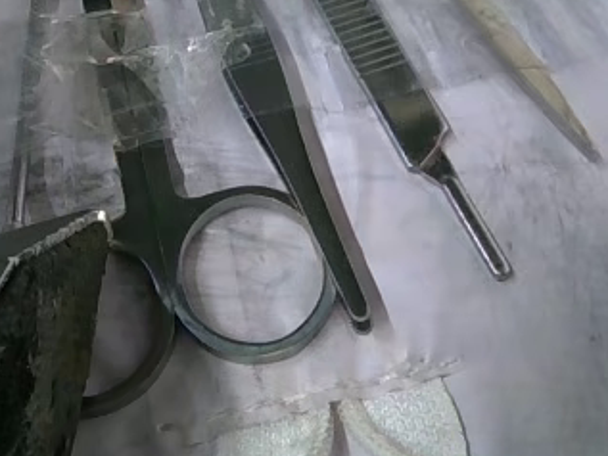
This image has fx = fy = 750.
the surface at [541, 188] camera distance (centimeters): 10.9
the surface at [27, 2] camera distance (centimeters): 13.6
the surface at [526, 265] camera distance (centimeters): 10.2
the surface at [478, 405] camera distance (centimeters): 9.1
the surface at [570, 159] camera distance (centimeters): 11.2
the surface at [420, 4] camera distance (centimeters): 13.3
